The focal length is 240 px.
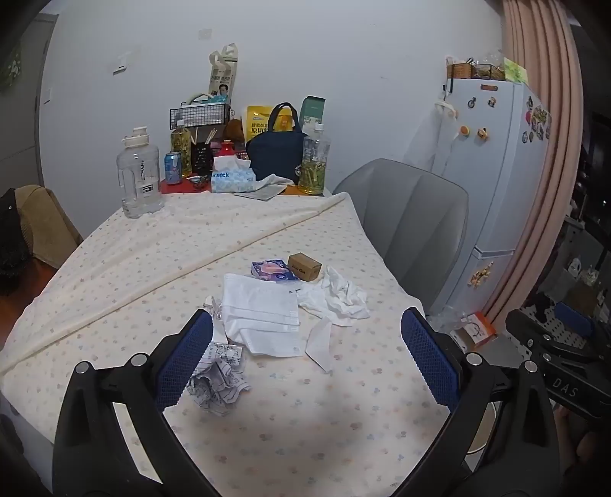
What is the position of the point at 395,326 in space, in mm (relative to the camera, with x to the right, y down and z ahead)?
(130, 117, 308)

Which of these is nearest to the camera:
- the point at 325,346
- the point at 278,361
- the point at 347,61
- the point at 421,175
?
the point at 278,361

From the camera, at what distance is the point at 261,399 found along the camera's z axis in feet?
0.654

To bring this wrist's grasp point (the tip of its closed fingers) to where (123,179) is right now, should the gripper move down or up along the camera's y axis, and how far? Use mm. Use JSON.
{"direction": "up", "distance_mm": 197}

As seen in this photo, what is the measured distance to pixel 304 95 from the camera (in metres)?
0.952

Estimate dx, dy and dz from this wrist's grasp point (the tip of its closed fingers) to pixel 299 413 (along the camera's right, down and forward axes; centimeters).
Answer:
(-0.6, 13.3, 6.0)

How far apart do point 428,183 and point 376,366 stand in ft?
2.013

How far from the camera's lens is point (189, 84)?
0.815 meters

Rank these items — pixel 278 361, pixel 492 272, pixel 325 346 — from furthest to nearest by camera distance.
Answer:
pixel 492 272 > pixel 325 346 > pixel 278 361

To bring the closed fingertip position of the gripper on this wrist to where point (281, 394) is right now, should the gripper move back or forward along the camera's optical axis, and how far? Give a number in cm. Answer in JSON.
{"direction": "forward", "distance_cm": 7.7}

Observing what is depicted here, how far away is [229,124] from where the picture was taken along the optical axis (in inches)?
36.02

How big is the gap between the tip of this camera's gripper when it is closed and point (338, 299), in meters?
0.202

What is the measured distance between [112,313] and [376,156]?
1.274 m

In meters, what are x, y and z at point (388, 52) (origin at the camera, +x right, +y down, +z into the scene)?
(0.433, -1.002, 0.857)

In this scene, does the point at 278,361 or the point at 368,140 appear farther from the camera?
the point at 368,140

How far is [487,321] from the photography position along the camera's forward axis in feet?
3.714

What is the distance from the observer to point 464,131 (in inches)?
34.94

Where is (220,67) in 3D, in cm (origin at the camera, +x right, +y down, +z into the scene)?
(-35.8, -74.6, 73.0)

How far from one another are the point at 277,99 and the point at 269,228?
2.581 ft

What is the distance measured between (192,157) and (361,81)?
88.0cm

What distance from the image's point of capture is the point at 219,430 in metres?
0.160

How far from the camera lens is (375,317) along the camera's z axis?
313 millimetres

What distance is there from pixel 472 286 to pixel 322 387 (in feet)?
3.904

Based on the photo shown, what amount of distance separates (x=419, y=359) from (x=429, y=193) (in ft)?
2.246

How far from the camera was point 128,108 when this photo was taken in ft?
2.582

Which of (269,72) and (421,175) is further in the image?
(269,72)

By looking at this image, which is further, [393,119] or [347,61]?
[393,119]
